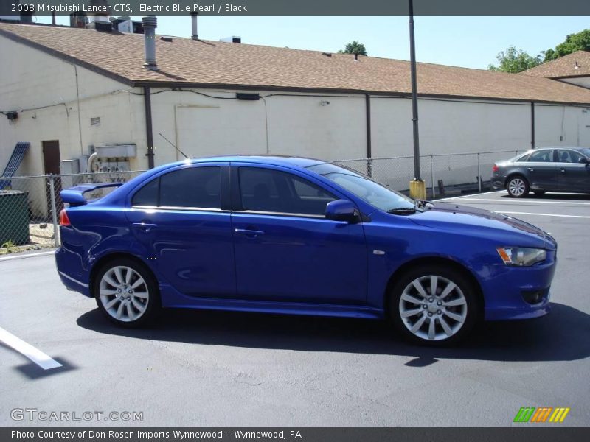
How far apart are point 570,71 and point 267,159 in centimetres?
4044

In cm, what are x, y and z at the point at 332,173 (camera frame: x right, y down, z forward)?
(36, -45, 574)

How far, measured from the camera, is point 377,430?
371 centimetres

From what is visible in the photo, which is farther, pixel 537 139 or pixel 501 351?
pixel 537 139

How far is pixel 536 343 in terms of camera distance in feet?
16.9

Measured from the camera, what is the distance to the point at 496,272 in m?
4.93

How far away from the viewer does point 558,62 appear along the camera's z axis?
4372cm

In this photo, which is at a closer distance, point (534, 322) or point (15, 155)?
point (534, 322)

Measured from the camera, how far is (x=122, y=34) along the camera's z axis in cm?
2086

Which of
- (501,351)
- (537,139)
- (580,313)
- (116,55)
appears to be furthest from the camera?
(537,139)

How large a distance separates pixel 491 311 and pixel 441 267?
0.54 metres

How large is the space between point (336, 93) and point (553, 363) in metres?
15.4

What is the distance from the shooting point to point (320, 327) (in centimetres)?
584

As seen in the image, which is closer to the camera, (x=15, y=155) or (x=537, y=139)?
(x=15, y=155)

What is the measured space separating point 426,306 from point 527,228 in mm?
1239

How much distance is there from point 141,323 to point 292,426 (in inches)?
99.5

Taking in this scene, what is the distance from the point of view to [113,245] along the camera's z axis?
580 centimetres

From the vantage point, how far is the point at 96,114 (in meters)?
16.1

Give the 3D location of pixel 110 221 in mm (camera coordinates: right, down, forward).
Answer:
(-1766, 4, 5863)

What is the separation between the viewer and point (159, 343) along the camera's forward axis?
18.0ft

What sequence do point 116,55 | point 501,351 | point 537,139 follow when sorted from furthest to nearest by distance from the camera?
point 537,139
point 116,55
point 501,351

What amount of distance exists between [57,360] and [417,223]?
10.5 ft

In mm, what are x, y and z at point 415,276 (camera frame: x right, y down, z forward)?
(996, 460, 5066)
